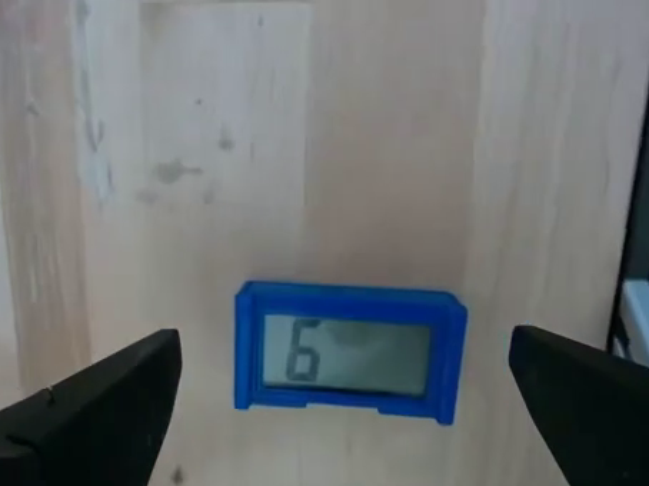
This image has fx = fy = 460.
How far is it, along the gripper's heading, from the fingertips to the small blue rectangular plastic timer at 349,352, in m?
Around 0.017 metres forward.
